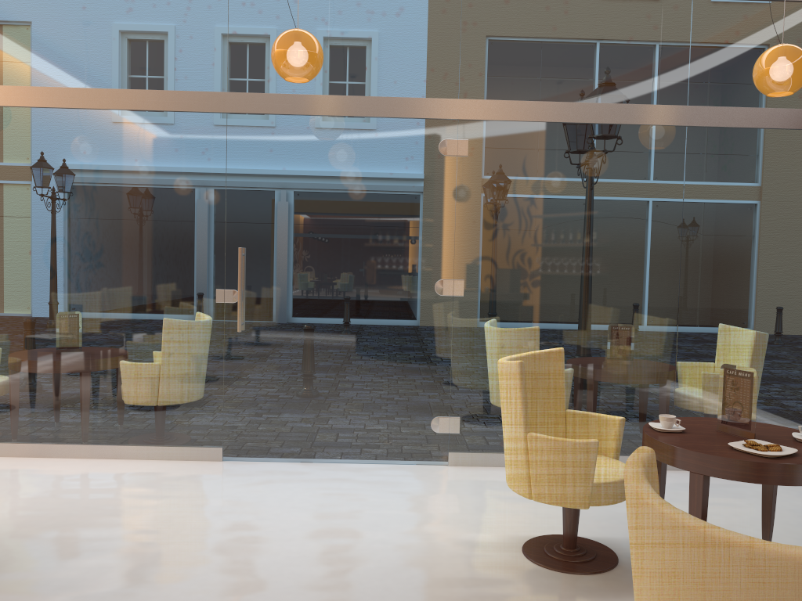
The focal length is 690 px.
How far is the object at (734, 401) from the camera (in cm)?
333.0
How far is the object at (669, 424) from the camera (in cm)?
341.5
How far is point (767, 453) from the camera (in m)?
3.041
